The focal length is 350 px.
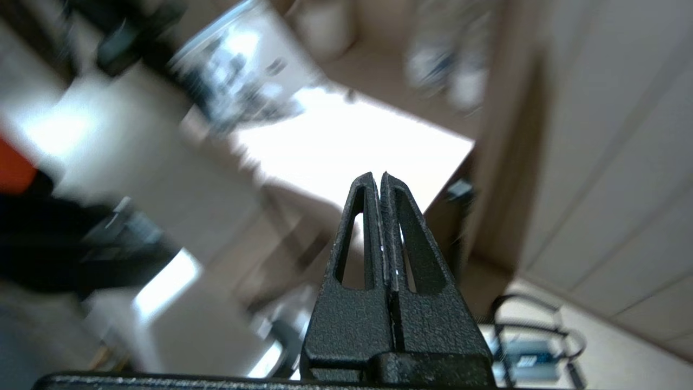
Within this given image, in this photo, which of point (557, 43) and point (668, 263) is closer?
point (557, 43)

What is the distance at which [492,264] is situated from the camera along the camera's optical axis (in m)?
1.149

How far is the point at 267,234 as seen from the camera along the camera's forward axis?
138.5 centimetres

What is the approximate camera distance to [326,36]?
2.091ft

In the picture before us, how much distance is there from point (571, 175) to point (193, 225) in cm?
140.1

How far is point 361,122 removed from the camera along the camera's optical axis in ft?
1.880

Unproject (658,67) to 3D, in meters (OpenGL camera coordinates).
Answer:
(0.414, 0.163, -0.460)

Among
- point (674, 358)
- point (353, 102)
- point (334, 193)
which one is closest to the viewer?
point (334, 193)

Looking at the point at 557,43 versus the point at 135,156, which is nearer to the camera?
the point at 557,43

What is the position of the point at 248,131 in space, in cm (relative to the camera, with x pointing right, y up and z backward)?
(-16.9, 10.4, -60.6)

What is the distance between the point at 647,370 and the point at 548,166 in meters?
0.692

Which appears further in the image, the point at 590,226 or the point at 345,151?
the point at 590,226

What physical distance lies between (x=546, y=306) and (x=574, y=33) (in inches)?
33.61

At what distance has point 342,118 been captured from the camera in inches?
23.14

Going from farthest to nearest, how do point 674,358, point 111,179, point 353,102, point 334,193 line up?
point 111,179 → point 674,358 → point 353,102 → point 334,193

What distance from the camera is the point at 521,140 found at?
676 millimetres

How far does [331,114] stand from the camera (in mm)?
598

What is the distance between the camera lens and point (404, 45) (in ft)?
2.120

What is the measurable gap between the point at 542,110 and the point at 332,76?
377mm

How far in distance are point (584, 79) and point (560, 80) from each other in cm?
3.2

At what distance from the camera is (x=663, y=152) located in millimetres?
539

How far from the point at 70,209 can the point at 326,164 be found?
42.7cm

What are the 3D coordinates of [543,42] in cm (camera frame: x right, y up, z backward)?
(29.4, 22.2, -52.0)
